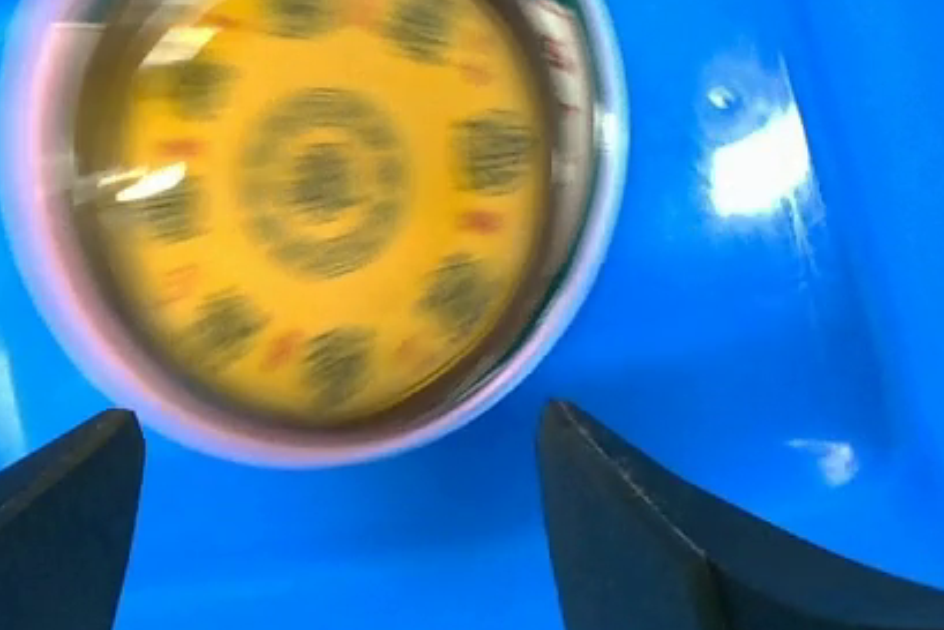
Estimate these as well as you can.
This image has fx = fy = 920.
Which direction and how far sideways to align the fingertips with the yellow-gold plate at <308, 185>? Left by 0.013 meters
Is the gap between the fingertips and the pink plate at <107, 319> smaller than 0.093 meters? No
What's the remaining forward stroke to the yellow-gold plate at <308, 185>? 0.129 meters
